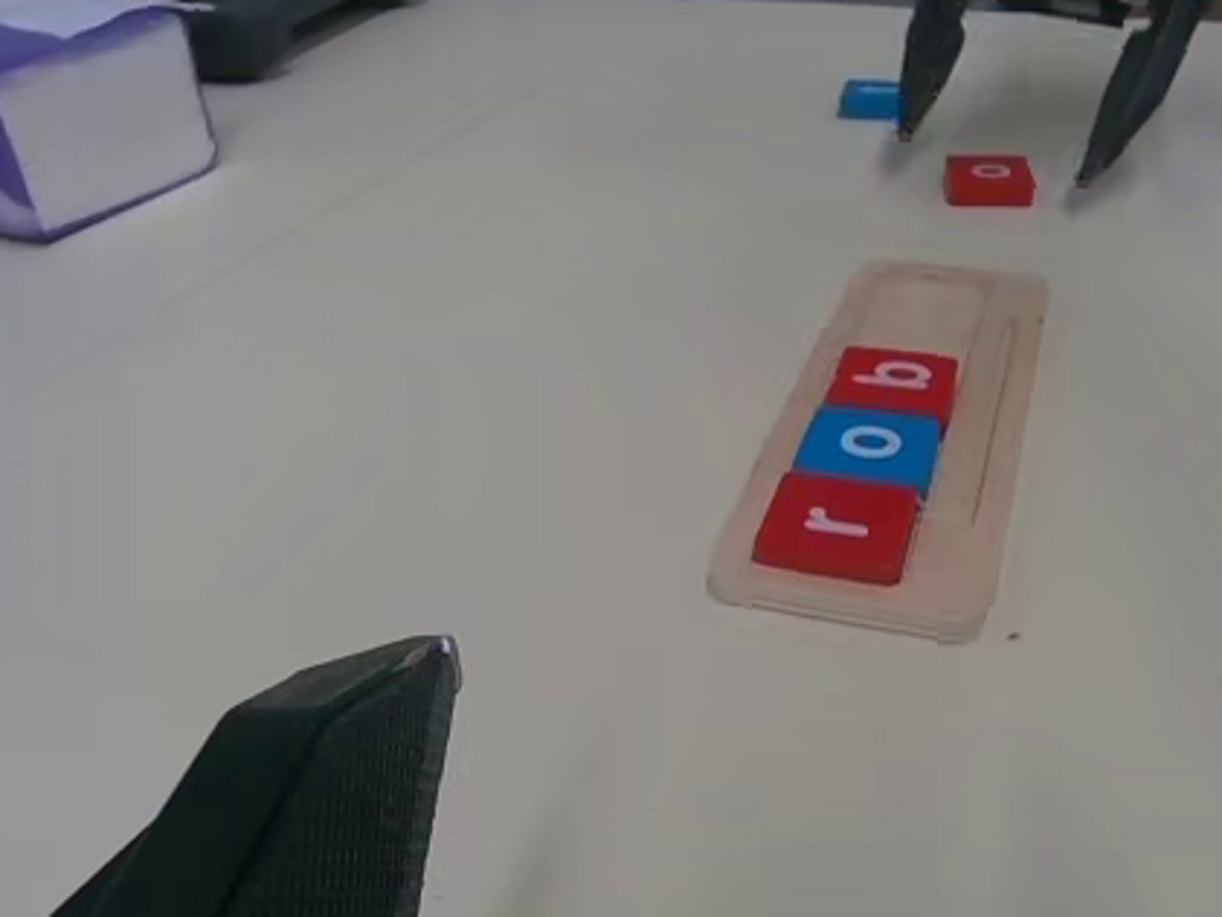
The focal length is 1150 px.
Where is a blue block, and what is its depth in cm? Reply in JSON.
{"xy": [878, 445], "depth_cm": 28.4}
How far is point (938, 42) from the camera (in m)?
0.445
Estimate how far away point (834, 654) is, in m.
0.236
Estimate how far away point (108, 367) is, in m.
0.341
